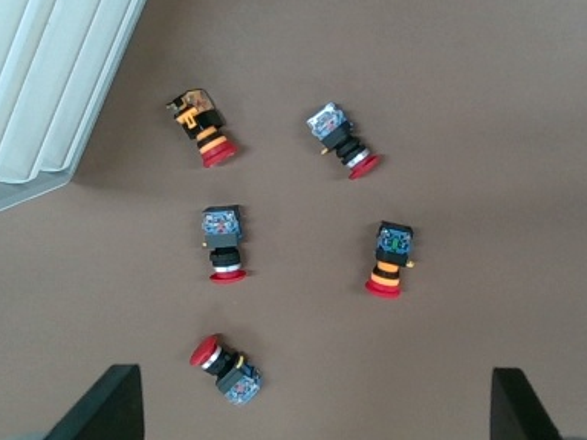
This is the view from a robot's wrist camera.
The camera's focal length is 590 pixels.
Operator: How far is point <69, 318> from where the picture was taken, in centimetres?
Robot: Around 68.8 cm.
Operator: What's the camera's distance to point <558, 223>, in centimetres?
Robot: Around 61.6 cm.
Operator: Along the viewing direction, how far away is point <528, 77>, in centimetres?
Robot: It's about 58.1 cm away.
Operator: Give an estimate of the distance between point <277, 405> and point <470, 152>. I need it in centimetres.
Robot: About 35.8 cm apart.
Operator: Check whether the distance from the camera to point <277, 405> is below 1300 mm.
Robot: Yes
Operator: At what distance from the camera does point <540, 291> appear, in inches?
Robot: Somewhere near 25.0 in.
